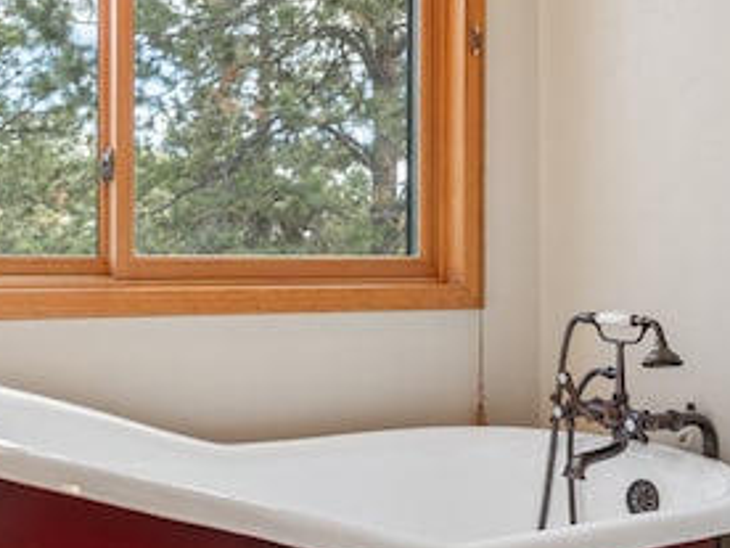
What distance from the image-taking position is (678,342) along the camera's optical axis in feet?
6.65

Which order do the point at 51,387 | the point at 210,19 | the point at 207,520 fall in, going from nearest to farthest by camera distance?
the point at 207,520 → the point at 51,387 → the point at 210,19

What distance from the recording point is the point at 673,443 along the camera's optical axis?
2.02 metres

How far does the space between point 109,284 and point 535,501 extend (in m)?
0.96

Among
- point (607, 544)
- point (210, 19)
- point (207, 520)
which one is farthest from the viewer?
point (210, 19)

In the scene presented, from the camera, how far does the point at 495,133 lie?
230cm

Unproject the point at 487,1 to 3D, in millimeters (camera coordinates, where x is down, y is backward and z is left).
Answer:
(-649, -2290, -287)

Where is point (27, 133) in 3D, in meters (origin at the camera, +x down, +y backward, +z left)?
(-0.29, -1.85, 0.68)

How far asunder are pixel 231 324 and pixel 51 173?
48 cm

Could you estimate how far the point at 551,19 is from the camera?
233 cm

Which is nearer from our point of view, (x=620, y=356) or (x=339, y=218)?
(x=620, y=356)

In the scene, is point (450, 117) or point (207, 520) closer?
point (207, 520)

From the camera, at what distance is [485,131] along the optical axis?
7.50ft

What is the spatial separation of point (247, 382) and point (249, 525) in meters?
0.90

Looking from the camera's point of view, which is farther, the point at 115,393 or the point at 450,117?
the point at 450,117

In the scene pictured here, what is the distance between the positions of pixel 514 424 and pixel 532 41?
930 mm

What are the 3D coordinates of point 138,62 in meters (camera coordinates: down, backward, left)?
(-0.45, -1.96, 0.48)

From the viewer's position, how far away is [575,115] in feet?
7.43

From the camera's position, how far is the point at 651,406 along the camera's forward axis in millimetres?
2073

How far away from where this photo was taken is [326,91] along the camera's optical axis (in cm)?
222

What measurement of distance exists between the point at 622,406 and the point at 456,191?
0.69 meters

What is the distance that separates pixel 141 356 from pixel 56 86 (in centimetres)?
58

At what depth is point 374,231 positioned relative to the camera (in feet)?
7.51
